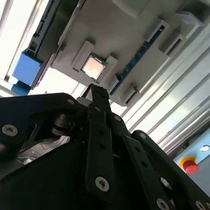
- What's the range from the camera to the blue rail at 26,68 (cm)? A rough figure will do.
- 17 cm
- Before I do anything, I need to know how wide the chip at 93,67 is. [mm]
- 31 mm
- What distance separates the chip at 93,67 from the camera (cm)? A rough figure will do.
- 31 cm
